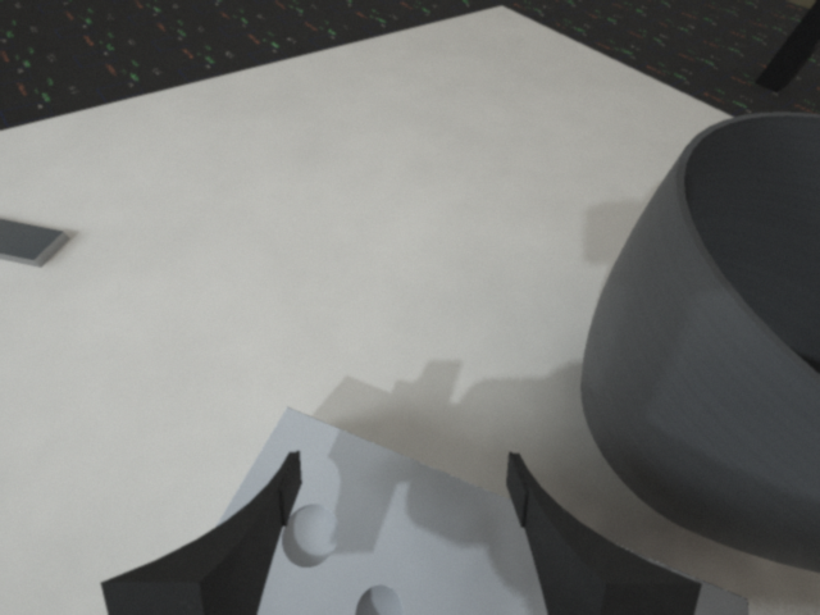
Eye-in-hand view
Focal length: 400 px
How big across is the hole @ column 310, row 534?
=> Approx. 21 mm.
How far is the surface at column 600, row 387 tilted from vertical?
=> Approx. 13°.
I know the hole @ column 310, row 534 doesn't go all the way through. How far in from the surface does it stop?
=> Approx. 5 mm.
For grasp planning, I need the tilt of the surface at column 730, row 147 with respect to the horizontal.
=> Approx. 89°.
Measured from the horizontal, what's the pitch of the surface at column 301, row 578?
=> Approx. 0°.
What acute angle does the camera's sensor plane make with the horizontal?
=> Approx. 36°.
